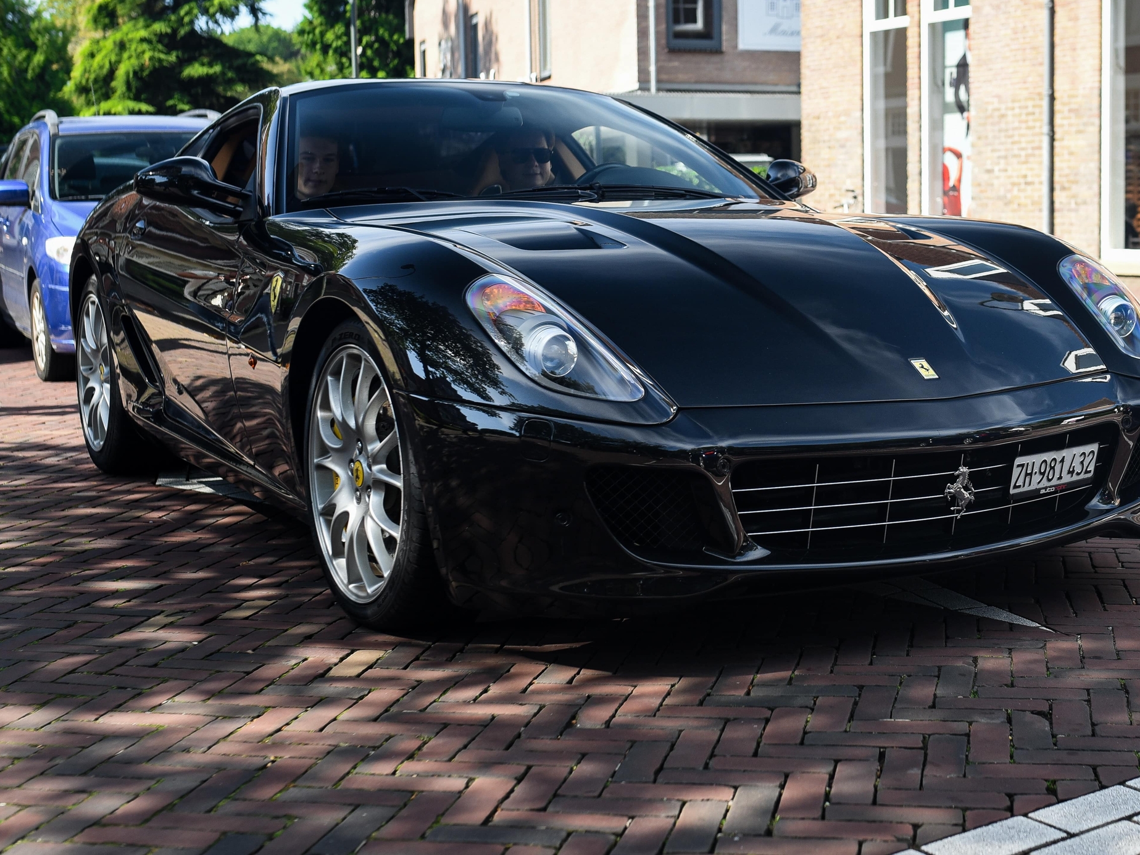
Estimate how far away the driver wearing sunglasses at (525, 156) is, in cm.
501.6
